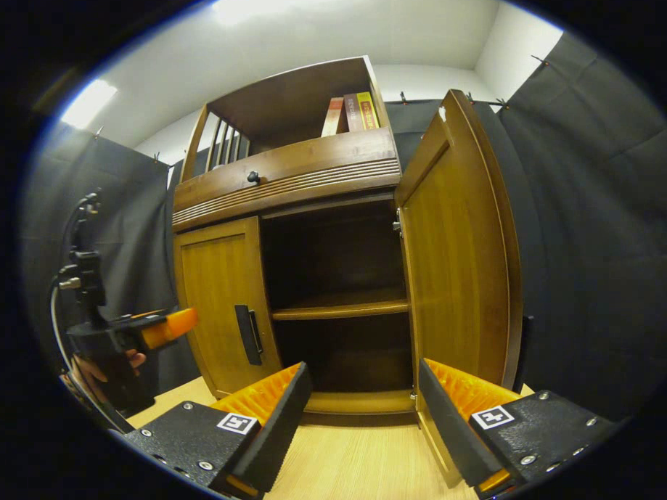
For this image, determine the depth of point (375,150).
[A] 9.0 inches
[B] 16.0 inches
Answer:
[B]
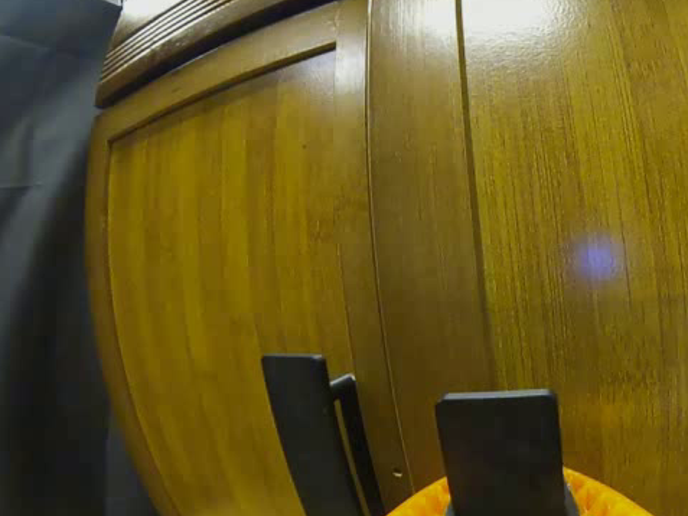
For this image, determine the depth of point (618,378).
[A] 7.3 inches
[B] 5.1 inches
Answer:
[B]
